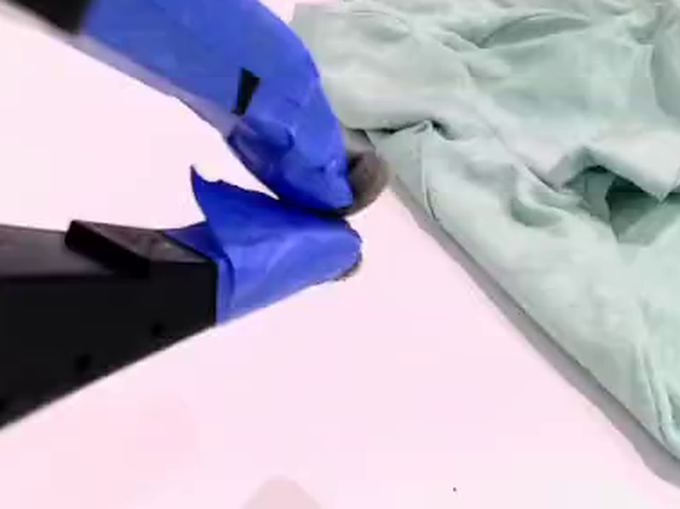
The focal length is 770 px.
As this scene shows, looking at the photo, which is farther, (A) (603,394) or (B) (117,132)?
(B) (117,132)

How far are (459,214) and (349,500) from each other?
3.75 inches

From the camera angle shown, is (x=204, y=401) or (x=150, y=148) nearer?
(x=204, y=401)

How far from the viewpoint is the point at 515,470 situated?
0.497ft

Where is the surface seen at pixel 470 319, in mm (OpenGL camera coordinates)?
(33, -18, -190)

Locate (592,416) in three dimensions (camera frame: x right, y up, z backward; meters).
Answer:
(0.053, -0.038, -0.160)

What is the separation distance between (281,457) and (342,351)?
0.033 meters

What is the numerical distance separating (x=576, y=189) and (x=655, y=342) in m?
0.064

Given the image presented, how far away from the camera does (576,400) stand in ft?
0.538

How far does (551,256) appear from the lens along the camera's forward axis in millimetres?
194

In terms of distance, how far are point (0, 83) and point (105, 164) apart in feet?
0.356

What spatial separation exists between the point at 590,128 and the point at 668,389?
4.33 inches

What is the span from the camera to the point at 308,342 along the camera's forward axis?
0.191 meters

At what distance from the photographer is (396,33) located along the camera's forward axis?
0.290 metres

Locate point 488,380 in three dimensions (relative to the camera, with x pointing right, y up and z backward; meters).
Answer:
(0.034, -0.031, -0.172)

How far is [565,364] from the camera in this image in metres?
0.174

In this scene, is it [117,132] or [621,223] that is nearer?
[621,223]

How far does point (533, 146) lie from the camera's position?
0.236m

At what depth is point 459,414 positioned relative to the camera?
165 mm

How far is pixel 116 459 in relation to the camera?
16.8 cm
